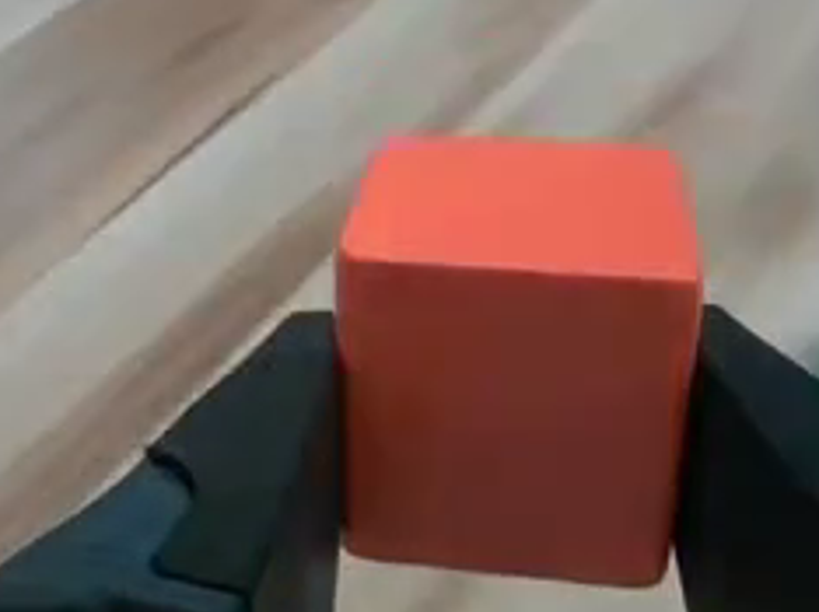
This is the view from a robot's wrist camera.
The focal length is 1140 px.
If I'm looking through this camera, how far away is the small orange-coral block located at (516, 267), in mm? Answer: Estimated at 91 millimetres.
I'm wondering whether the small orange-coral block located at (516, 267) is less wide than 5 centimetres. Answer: Yes.
